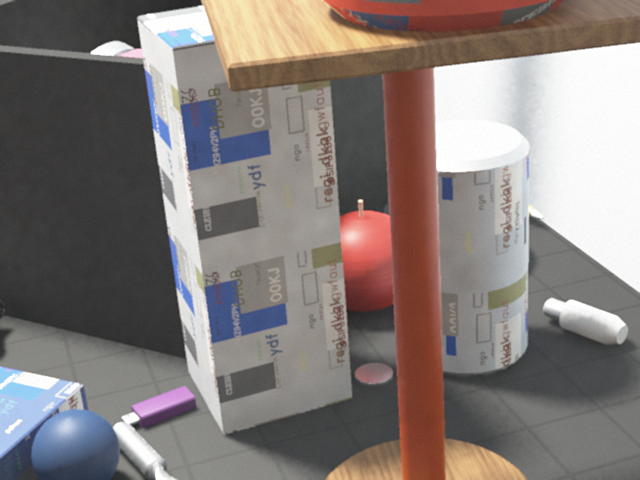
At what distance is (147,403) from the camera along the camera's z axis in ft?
1.83

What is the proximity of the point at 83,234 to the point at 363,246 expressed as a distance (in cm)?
15.7

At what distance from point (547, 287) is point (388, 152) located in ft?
0.93

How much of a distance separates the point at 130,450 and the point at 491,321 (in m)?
0.19

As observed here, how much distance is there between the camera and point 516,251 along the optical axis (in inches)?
21.49

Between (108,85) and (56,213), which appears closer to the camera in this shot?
(108,85)

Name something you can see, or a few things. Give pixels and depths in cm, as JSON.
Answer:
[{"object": "plug", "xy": [161, 407], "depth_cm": 55.2}, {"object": "can", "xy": [482, 245], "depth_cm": 53.4}]

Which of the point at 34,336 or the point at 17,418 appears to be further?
the point at 34,336

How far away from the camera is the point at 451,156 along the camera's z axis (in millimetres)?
525

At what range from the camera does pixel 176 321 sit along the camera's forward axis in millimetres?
600

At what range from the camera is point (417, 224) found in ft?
1.33

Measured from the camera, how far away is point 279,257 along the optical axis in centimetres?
51.2

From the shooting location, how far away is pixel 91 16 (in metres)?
0.76

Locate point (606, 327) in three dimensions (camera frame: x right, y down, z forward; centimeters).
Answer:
(15.3, 4.7, 58.1)

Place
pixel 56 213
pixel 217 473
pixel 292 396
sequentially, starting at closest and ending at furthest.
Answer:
pixel 217 473 < pixel 292 396 < pixel 56 213

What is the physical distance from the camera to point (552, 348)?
1.938ft

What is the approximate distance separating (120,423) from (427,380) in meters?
0.18

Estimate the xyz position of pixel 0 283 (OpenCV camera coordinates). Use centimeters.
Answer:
(-19.4, 2.6, 66.0)
